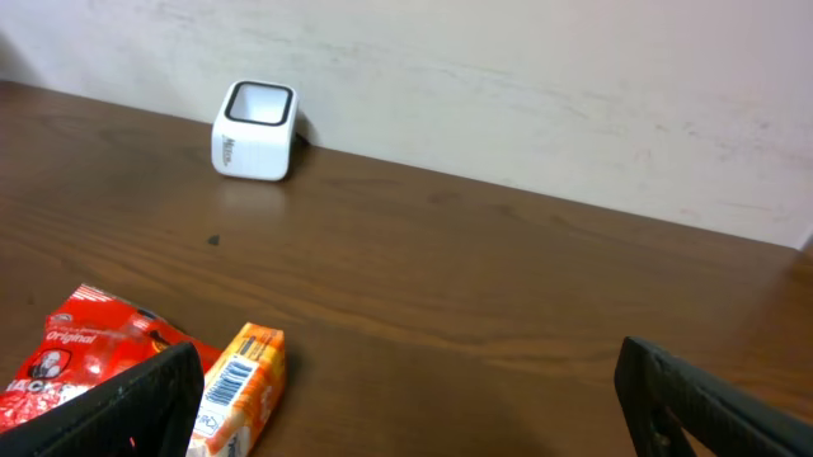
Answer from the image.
1. How far does the TCP still need to travel forward to reach the level of the package at [244, 387]?
about 0.083 meters
2. left or right to line up w/ the package at [244, 387]?
left
